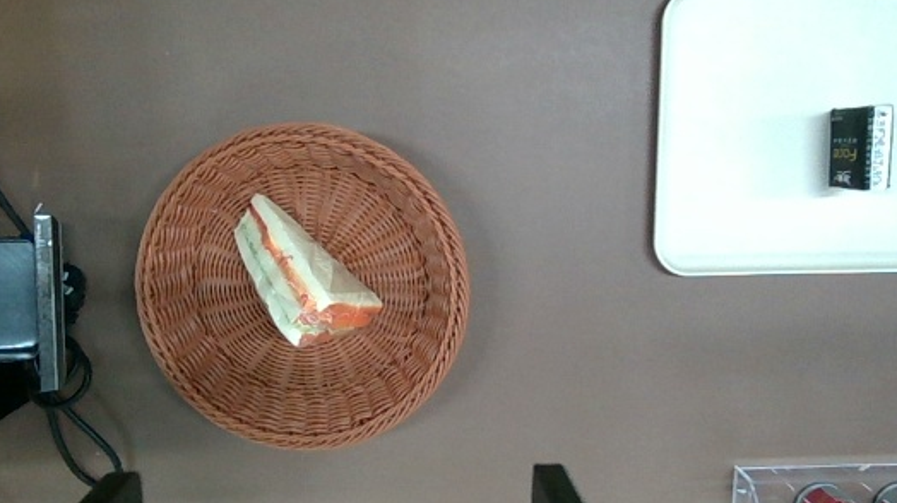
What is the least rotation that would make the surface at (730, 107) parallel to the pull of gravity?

90 degrees.

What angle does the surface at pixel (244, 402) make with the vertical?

37 degrees.

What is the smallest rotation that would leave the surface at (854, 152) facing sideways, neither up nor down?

5 degrees.

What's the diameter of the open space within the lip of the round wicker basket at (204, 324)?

0.275 m.

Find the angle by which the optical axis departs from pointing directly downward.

10 degrees.

